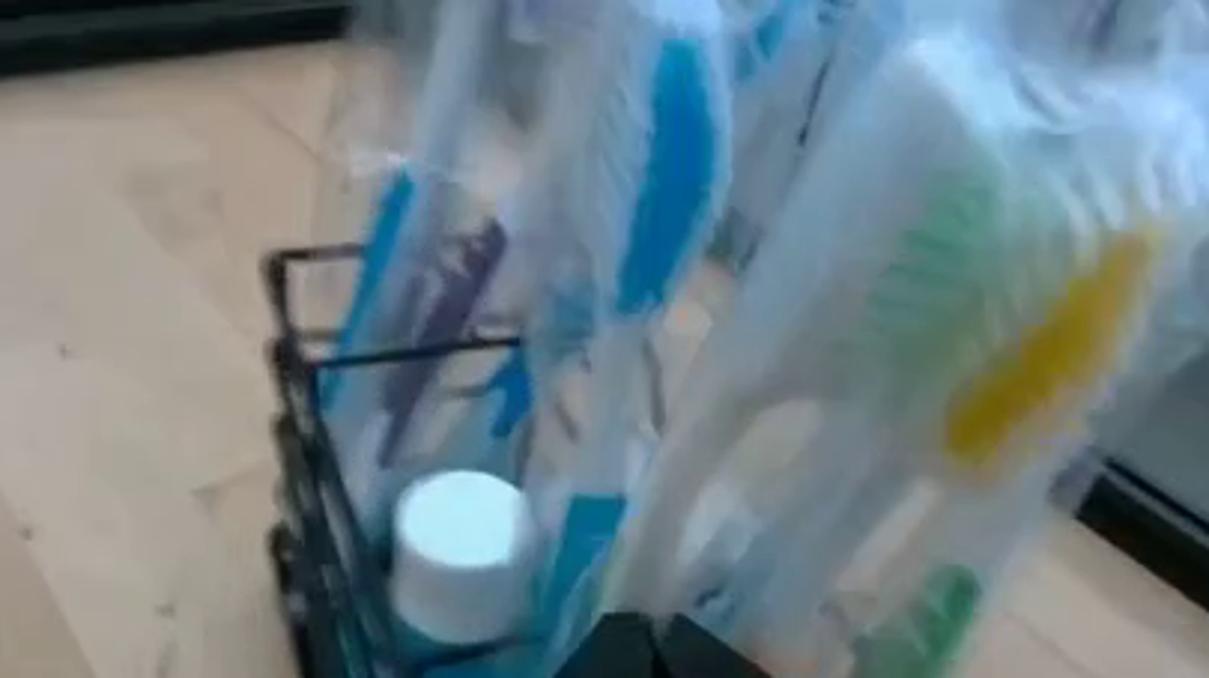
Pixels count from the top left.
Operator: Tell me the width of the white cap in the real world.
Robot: About 2.2 cm.
